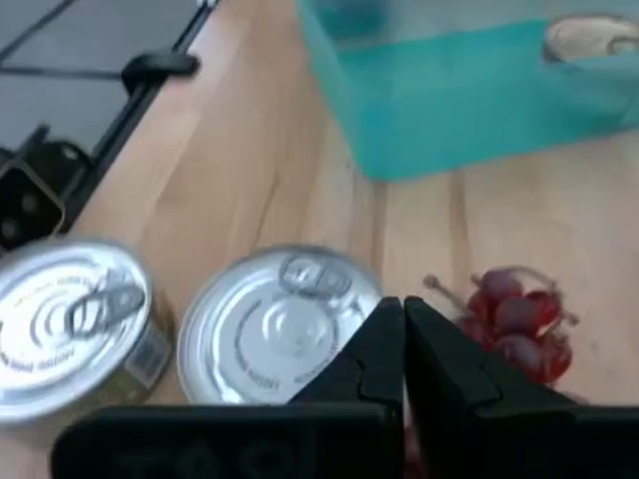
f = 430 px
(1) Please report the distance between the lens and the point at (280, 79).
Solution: 35.0 cm.
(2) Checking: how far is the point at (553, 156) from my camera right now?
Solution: 27.3 cm.
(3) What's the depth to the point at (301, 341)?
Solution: 16.0 cm.
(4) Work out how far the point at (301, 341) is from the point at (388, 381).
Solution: 9.8 cm.
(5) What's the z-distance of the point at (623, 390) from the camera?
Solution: 17.6 cm.
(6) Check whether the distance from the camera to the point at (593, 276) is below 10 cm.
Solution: Nope.
